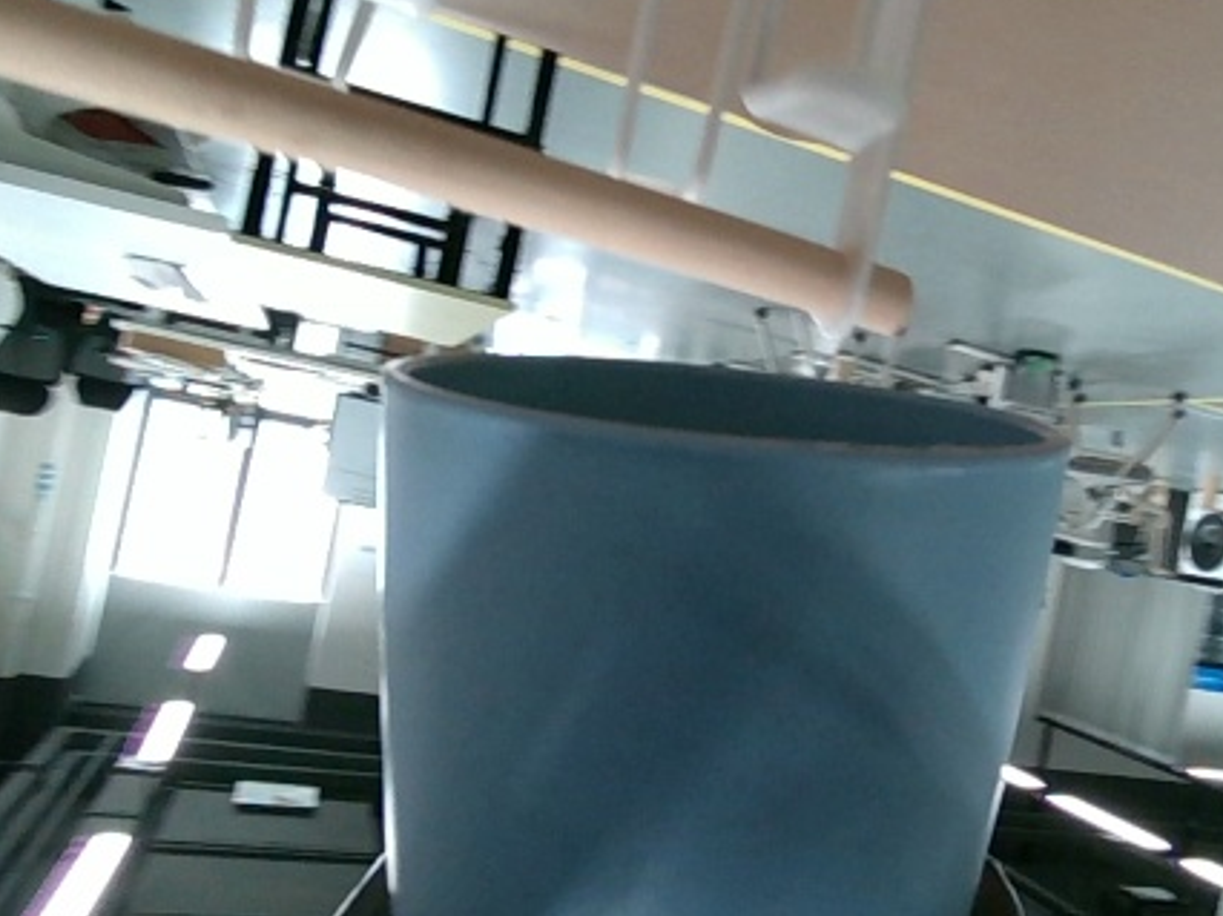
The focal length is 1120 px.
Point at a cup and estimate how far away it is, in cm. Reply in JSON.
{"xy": [696, 722], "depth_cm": 9.1}
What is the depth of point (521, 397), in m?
0.137
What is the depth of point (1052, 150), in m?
0.582
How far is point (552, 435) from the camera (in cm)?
8.5
